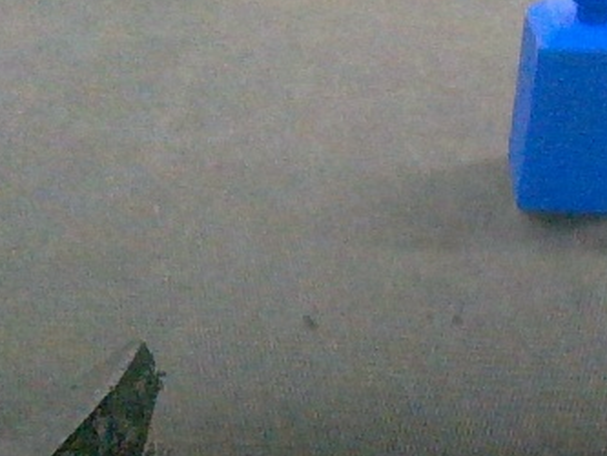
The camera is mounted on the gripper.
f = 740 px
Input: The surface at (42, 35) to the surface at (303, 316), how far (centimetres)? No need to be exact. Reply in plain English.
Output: Roughly 33 centimetres.
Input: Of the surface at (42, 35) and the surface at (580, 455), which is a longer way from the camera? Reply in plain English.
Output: The surface at (42, 35) is further away.
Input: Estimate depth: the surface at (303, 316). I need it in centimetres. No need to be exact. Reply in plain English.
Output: 24 centimetres, roughly.
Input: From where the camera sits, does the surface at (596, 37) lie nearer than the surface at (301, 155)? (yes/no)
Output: yes
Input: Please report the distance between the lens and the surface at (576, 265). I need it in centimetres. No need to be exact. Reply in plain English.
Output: About 26 centimetres from the camera.
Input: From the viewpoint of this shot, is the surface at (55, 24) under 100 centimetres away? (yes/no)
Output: yes
